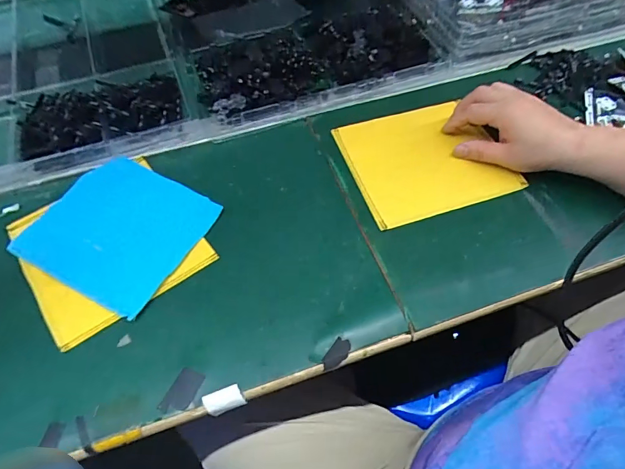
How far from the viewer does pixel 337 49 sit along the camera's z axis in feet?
1.753

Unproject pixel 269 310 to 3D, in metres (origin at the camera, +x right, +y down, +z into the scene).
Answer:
(-0.039, 0.069, 0.364)

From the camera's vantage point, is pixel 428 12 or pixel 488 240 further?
pixel 428 12

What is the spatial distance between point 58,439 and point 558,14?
0.729 m

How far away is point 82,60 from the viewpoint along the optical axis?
24.96 inches

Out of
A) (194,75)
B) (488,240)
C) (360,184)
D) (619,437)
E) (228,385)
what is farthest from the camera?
(194,75)

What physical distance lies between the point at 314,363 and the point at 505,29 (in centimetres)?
49.6

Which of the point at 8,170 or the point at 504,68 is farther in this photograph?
the point at 504,68

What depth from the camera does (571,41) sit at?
0.575 meters

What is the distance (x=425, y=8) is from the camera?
581 millimetres

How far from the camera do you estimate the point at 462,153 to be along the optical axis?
0.449 m

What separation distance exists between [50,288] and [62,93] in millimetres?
277

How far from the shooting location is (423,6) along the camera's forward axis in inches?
22.94

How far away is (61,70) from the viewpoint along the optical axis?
62.6cm

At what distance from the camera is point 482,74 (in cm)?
55.8

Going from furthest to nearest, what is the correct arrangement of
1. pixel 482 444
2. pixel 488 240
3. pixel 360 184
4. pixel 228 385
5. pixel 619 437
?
pixel 360 184 → pixel 488 240 → pixel 228 385 → pixel 482 444 → pixel 619 437

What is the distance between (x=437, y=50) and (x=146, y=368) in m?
0.520

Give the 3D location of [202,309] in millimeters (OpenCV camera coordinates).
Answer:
(-100, 68, 366)

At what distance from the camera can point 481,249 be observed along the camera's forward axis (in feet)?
1.265

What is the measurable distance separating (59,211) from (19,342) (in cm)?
14.3

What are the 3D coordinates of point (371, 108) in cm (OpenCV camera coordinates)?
(7.7, -16.2, 52.7)

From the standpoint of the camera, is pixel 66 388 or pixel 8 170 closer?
pixel 66 388

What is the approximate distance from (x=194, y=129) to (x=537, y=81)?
441mm
